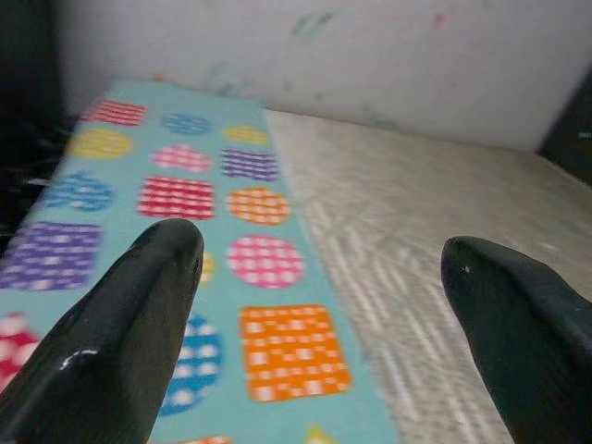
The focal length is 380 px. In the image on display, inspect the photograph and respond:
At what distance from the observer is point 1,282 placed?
1.532 feet

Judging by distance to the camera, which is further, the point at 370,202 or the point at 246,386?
the point at 370,202

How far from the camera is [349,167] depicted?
1.02m

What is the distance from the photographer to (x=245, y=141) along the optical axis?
3.193 feet

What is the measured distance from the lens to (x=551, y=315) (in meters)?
0.06

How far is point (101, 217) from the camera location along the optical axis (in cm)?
60.9

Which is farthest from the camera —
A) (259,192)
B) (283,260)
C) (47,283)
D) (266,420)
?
(259,192)

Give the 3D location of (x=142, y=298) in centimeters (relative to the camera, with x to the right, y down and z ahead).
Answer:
(-2.7, 1.4, 6.6)

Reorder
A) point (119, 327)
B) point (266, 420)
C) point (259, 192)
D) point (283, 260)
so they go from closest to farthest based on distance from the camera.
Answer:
point (119, 327) < point (266, 420) < point (283, 260) < point (259, 192)

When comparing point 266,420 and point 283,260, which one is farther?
point 283,260

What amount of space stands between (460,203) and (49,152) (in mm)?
980

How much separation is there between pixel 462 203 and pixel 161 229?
1050 millimetres

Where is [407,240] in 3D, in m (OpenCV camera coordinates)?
(0.228, 0.041, 0.792)

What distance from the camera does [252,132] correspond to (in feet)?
3.39

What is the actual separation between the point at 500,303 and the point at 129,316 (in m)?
0.07

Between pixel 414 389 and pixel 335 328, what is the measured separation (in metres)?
0.13

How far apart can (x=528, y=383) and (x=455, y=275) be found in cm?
3.1

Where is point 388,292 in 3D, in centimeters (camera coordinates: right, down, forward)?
(15.1, 12.2, 63.8)

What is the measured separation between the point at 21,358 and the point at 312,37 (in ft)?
3.68

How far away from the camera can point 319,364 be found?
48.4cm

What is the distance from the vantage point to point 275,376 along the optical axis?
456 mm

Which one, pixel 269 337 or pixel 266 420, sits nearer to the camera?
pixel 266 420

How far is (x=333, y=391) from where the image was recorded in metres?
0.46
